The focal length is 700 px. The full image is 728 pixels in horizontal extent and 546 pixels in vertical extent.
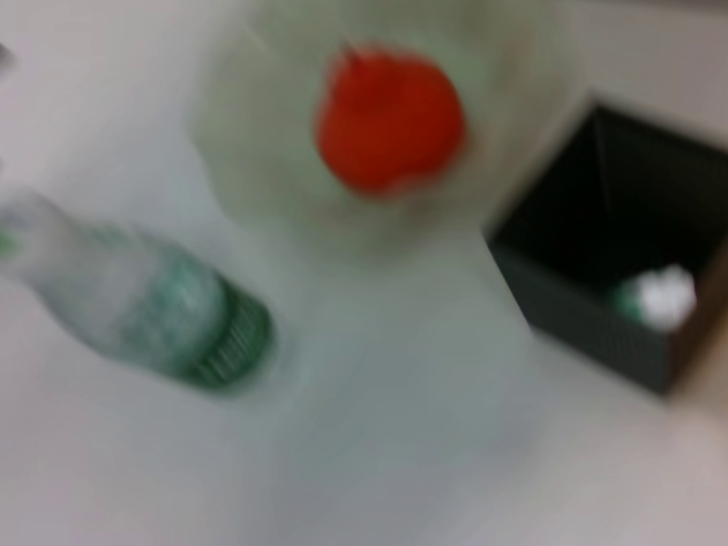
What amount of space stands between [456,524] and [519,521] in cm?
2.7

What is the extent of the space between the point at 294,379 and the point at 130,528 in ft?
0.367

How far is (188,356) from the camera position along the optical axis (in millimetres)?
315

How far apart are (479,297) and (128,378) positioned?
20.2 cm

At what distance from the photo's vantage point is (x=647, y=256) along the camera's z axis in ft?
1.033

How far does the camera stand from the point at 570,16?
1.278 ft

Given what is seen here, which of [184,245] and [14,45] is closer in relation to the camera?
[184,245]

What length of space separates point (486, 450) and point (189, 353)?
5.49 inches

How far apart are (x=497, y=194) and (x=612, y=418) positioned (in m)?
0.125

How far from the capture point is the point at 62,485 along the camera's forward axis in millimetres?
385

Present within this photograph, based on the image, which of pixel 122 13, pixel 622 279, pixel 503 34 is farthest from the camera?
pixel 122 13

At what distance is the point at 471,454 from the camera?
315mm

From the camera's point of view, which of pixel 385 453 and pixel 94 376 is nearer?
pixel 385 453

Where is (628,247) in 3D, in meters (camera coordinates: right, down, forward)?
(0.121, -0.012, 0.320)

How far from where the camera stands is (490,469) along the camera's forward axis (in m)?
0.309

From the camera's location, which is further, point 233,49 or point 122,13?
point 122,13

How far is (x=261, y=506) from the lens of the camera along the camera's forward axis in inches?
13.40

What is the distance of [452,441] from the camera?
0.320 metres

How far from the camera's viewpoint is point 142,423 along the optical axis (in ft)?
1.253

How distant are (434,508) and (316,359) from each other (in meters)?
0.095

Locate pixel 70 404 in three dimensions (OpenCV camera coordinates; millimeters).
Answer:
(-167, 75, 404)

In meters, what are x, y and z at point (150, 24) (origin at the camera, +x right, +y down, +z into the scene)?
(-0.156, -0.181, 0.517)

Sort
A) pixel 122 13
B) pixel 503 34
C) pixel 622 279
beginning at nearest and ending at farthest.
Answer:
pixel 622 279 < pixel 503 34 < pixel 122 13
